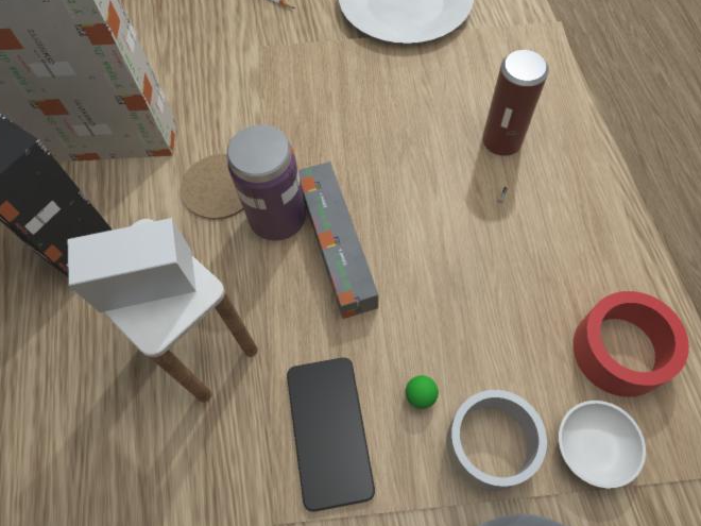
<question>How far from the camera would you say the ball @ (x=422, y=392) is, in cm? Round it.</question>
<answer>59 cm</answer>
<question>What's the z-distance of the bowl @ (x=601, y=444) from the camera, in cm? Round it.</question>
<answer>59 cm</answer>
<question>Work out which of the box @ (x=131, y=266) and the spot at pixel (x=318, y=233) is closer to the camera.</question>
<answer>the box @ (x=131, y=266)</answer>
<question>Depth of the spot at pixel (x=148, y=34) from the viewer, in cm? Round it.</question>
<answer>88 cm</answer>
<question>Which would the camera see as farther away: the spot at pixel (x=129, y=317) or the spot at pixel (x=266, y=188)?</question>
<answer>the spot at pixel (x=266, y=188)</answer>
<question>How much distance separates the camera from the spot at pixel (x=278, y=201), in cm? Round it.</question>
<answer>64 cm</answer>
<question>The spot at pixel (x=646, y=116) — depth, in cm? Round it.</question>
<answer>164 cm</answer>
